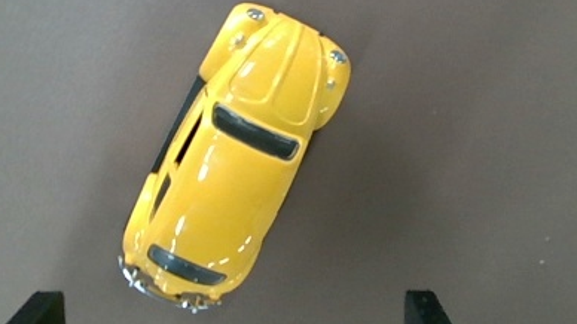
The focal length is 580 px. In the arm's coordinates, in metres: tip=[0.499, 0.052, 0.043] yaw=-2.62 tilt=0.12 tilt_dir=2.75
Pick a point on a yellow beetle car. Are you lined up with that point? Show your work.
Yellow beetle car: at (272, 78)
Spot straight below the gripper: (235, 264)
Gap right in the image ≈ 0.014 m
Gap up in the image ≈ 0.059 m
Image right, in the arm's axes = (cos(yaw), sin(yaw)) = (cos(-2.62), sin(-2.62)) = (-0.867, -0.498)
Image up, in the arm's axes = (-sin(yaw), cos(yaw)) = (0.498, -0.867)
Move = gap right × image right + gap up × image up = 0.014 × (-0.867, -0.498) + 0.059 × (0.498, -0.867) = (0.017, -0.058) m
Goal = tip + move = (0.499, 0.052) + (0.017, -0.058) = (0.516, -0.006) m
Distance to move = √(0.017² + (-0.058)²) = 0.060 m
Lined up (within 0.02 m)? 0.060 ≥ 0.02, so no
